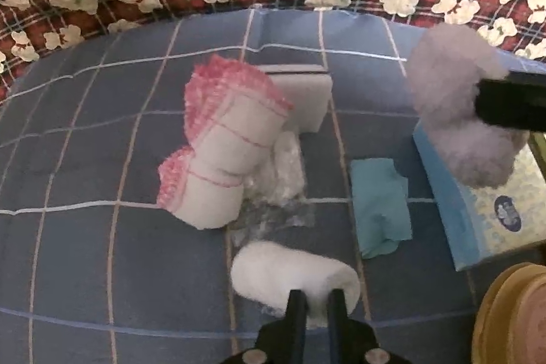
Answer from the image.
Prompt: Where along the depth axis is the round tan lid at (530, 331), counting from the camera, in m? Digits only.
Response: 0.151

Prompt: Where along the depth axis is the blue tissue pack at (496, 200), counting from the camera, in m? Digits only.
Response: 0.184

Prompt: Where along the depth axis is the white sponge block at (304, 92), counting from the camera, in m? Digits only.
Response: 0.206

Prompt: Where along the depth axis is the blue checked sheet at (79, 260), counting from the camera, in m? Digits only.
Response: 0.177

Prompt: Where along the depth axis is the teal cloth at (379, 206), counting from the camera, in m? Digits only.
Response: 0.211

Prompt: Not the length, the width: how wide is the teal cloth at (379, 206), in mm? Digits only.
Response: 40

